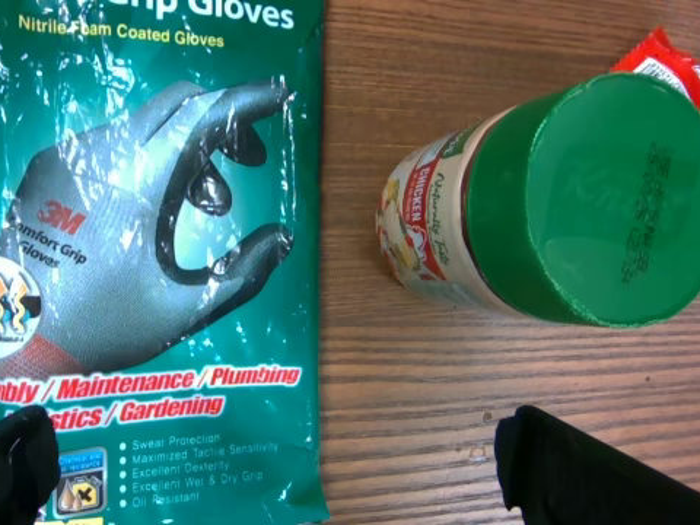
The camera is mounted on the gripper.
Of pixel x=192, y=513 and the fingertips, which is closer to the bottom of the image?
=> Pixel x=192, y=513 is closer to the bottom edge than the fingertips.
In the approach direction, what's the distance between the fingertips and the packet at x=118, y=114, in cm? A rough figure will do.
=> 9 cm or so.
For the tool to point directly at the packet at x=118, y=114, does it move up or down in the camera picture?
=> Go up.
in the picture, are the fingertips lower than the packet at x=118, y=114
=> Yes.
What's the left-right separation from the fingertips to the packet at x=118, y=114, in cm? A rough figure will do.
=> Something like 5 cm to the left.
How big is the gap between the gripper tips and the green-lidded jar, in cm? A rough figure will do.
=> 8 cm from the fingertips.
